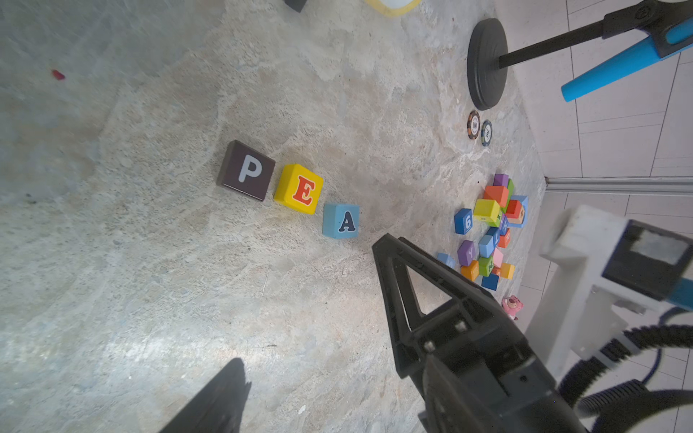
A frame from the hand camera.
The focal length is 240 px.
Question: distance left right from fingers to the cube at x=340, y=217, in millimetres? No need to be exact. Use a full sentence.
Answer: Centering the tool tip on the cube at x=340, y=217 calls for a sideways translation of 3 mm to the right.

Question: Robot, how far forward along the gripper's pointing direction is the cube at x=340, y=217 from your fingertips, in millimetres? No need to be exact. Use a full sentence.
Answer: Moving straight along its axis, the tool tip reaches the level of the cube at x=340, y=217 after 131 mm.

